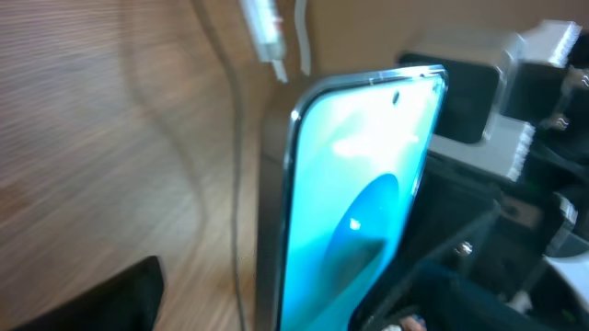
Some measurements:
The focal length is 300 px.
Query: In this picture, how far from the camera is the spot at <397, 14>? (in centimeters)
Result: Looking through the camera, the spot at <397, 14> is about 70.3cm away.
Query: What's the distance to the spot at <86, 221> from the camera position? (in centimeters)
Result: The spot at <86, 221> lies at roughly 19.5cm from the camera.
Query: What's the z-distance of the spot at <178, 291> from the camera? (in centimeters)
Result: The depth of the spot at <178, 291> is 27.7cm.
Query: closer to camera: the spot at <19, 66> or the spot at <212, 194>?
Result: Between the spot at <212, 194> and the spot at <19, 66>, the nearer to the camera turns out to be the spot at <19, 66>.
Query: Quick one: depth of the spot at <478, 222>? (in centimeters)
Result: The distance from the camera to the spot at <478, 222> is 12.6cm.
Query: What's the distance from my viewpoint to the spot at <210, 211>? (in centimeters)
Result: The range from the camera to the spot at <210, 211> is 32.8cm.
Query: Roughly how far is the spot at <86, 221> from the spot at <178, 291> in the actual scene? (in centimeters)
Result: Measured in 3D, the distance from the spot at <86, 221> to the spot at <178, 291> is 11.9cm.
